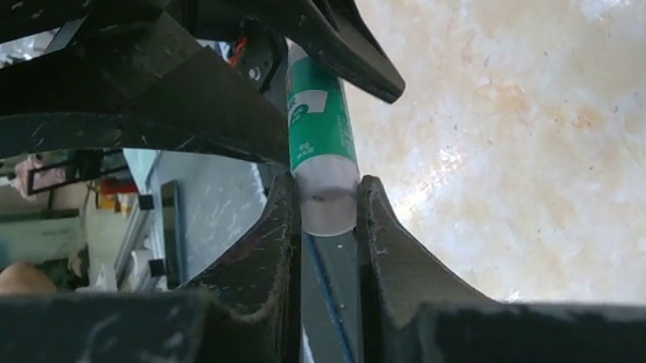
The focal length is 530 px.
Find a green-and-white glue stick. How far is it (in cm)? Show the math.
Pixel: (323, 159)
Endpoints: (290, 143), (351, 133)
Apparent size = sqrt((351 - 290)^2 + (143 - 133)^2) = 62 px
True size: about 1.8 cm
Depth = focal length * true size / apparent size = 530 * 1.8 / 62 = 15.4 cm
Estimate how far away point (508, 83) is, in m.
0.299
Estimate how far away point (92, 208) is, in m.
4.652
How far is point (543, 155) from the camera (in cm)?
27.9
